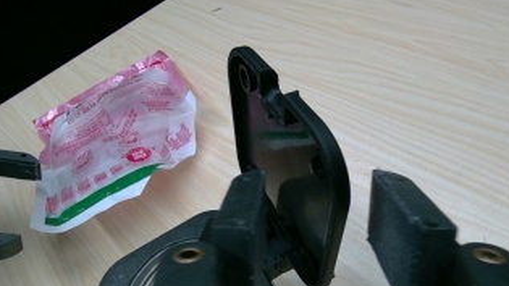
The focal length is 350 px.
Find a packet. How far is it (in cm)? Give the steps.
Location: (117, 134)
Edge pixels: (38, 183), (195, 97)
Apparent span = sqrt((195 - 38)^2 + (183 - 97)^2) = 179 px
Real span ≈ 15.6 cm
Distance = focal length * real span / apparent span = 350 * 15.6 / 179 = 30.5 cm
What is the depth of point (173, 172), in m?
0.31
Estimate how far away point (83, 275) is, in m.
0.27
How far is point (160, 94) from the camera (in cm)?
34.0
